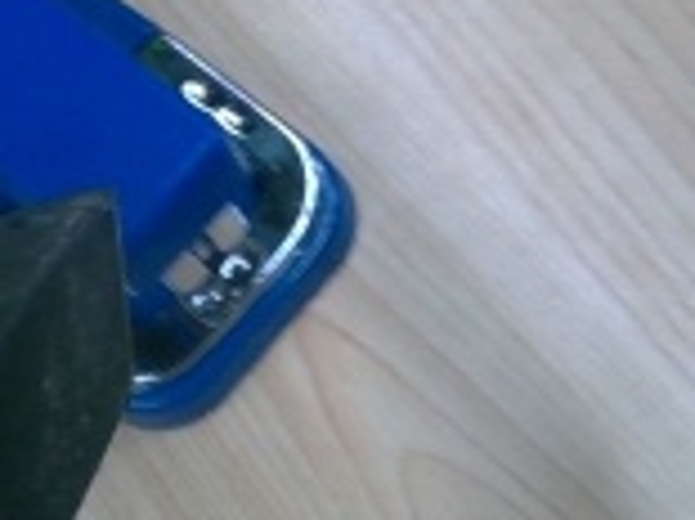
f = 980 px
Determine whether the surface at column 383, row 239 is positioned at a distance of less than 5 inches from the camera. nope
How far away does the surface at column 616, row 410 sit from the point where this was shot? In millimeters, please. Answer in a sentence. In camera coordinates, the surface at column 616, row 410 has a depth of 166 millimeters.
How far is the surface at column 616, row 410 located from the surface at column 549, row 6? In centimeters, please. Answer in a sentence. The distance of the surface at column 616, row 410 from the surface at column 549, row 6 is about 7.9 centimeters.
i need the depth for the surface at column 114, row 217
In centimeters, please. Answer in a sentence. The camera is separated from the surface at column 114, row 217 by 9.4 centimeters.
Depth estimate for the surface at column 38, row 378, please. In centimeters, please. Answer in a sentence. The camera sees the surface at column 38, row 378 at a depth of 7.9 centimeters.
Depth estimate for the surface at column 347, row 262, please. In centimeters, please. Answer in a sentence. The surface at column 347, row 262 appears at a camera distance of 17.7 centimeters.
